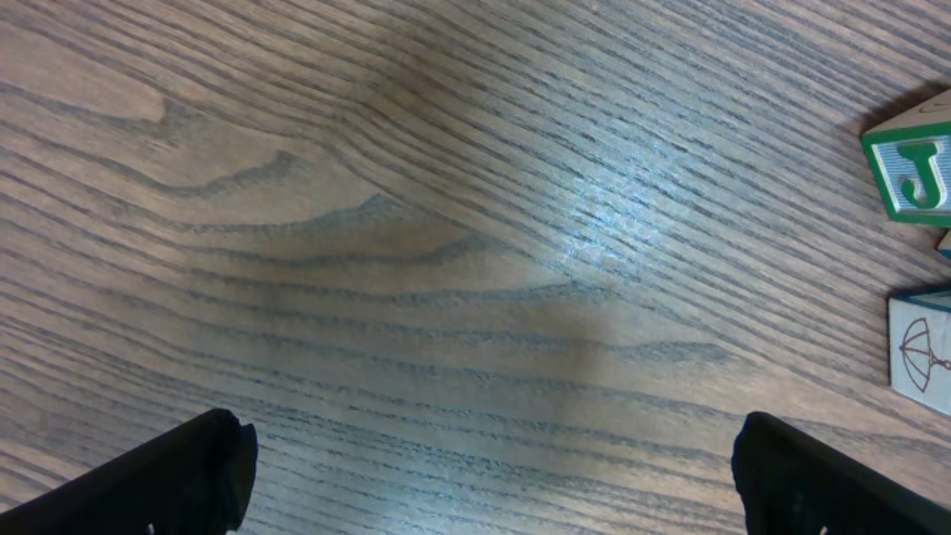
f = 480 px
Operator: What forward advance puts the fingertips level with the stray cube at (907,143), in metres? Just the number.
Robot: 0.058
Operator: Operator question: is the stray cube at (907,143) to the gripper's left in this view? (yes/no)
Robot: no
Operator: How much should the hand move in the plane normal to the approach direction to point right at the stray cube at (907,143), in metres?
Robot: right: 0.114, then up: 0.046
